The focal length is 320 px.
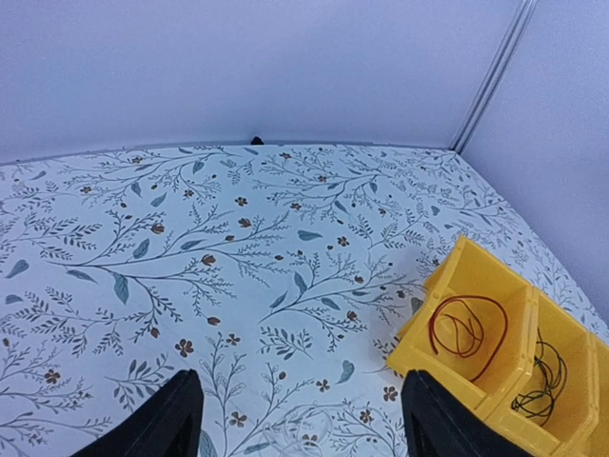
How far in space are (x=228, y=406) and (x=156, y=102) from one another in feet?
1.40

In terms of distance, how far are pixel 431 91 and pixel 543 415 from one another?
64.7cm

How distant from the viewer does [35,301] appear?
0.790ft

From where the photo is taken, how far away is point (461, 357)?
31.8 cm

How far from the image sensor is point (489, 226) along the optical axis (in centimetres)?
55.0

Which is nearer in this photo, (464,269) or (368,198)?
(464,269)

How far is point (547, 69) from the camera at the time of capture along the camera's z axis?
54.2 centimetres

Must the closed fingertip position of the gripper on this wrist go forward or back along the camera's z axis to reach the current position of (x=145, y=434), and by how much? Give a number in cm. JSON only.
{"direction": "back", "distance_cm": 3.7}

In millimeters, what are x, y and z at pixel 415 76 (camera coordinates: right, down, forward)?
(237, -306, 600)

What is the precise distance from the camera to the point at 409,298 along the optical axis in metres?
0.37

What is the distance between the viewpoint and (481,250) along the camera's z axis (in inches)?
13.57

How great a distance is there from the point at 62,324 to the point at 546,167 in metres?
0.90

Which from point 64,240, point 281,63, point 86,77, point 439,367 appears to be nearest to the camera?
point 439,367

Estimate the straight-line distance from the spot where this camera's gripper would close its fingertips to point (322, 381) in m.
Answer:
0.20

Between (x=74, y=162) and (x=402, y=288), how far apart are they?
48.8 cm

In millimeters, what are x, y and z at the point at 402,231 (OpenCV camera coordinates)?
(148, 12, 464)

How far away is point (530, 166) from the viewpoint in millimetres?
633

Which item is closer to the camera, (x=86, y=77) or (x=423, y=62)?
(x=86, y=77)

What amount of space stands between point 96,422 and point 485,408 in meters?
0.34

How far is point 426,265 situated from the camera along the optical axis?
1.392 feet

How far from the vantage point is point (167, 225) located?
360mm

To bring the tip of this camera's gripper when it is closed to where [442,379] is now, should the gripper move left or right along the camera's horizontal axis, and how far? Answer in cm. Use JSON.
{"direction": "right", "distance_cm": 13.0}

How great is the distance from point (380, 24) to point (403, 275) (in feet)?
1.40

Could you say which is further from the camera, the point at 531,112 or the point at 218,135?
the point at 531,112

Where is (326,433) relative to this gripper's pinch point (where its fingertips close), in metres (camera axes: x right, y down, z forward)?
(0.021, 0.127, 0.143)

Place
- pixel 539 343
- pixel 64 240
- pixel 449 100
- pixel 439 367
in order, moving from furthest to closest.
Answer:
pixel 449 100 → pixel 539 343 → pixel 64 240 → pixel 439 367

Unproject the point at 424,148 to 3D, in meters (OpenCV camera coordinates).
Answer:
(0.310, -0.190, 0.760)
